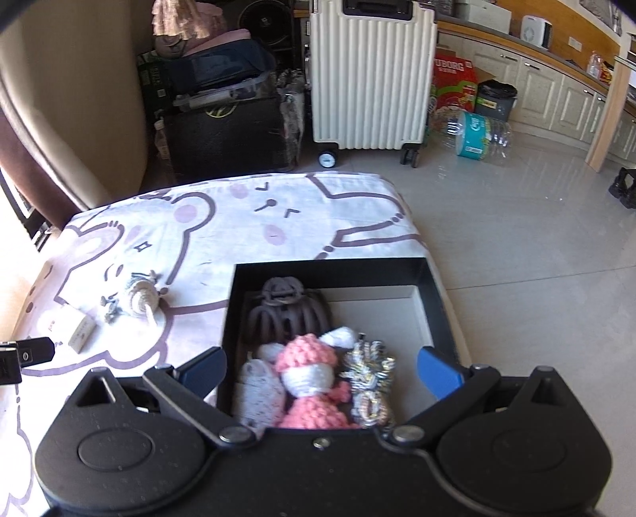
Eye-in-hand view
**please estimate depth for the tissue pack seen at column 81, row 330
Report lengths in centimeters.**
29.0 cm.

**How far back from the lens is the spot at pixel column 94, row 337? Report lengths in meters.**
0.302 m from the camera.

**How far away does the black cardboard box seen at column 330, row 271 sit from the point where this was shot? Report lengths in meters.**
I'd say 0.304 m.

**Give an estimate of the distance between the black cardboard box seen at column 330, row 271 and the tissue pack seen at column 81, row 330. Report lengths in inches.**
Roughly 13.3 in.

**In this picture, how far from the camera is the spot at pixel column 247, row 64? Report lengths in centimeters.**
Its depth is about 67.3 cm.

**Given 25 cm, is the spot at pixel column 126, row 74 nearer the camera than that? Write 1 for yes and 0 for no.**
0

